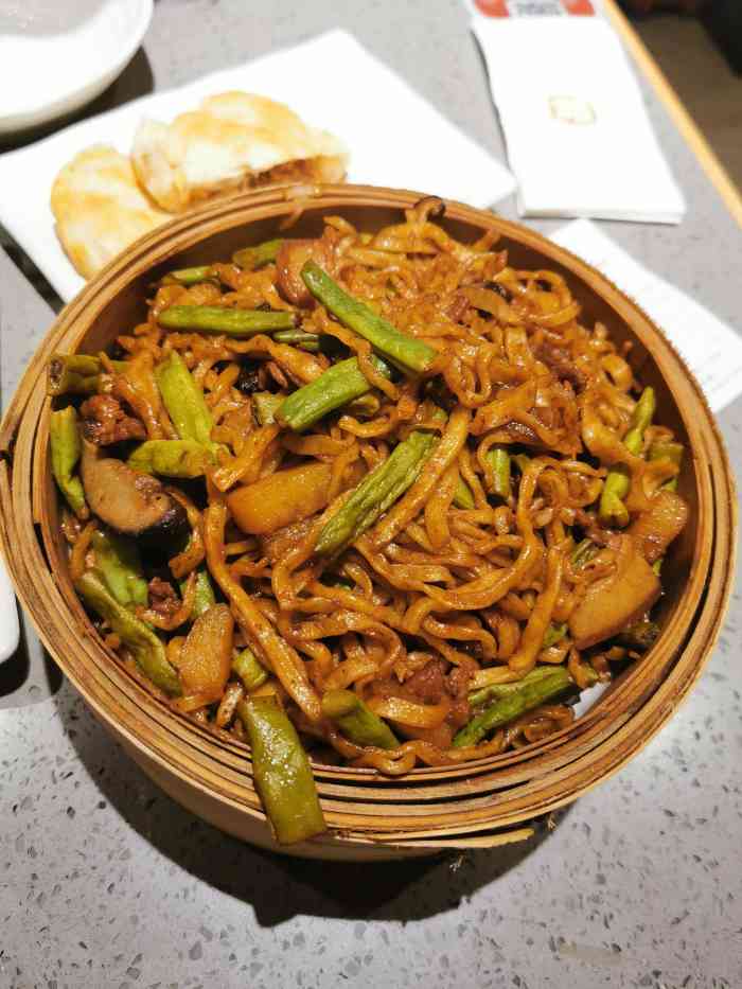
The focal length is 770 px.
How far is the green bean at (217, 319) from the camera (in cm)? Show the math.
Opposite edges: (157, 315), (294, 327)
True size ≈ 5.0 cm
Size in the image = √((294 − 157)² + (327 − 315)²) = 138 px
Distance = focal length × true size / size in the image = 770 × 5.0 / 138 = 27.9 cm
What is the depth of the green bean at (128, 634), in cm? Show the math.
Opposite edges: (83, 573), (179, 694)
True size ≈ 4.6 cm
Size in the image = √((179 − 83)² + (694 − 573)²) = 154 px
Distance = focal length × true size / size in the image = 770 × 4.6 / 154 = 23.0 cm
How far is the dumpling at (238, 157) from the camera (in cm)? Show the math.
Opposite edges: (136, 177), (336, 139)
True size ≈ 10.4 cm
Size in the image = √((336 − 136)² + (177 − 139)²) = 204 px
Distance = focal length × true size / size in the image = 770 × 10.4 / 204 = 39.3 cm
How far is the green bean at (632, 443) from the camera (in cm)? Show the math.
Opposite edges: (644, 389), (610, 524)
True size ≈ 5.2 cm
Size in the image = √((644 − 610)² + (524 − 389)²) = 139 px
Distance = focal length × true size / size in the image = 770 × 5.2 / 139 = 28.8 cm
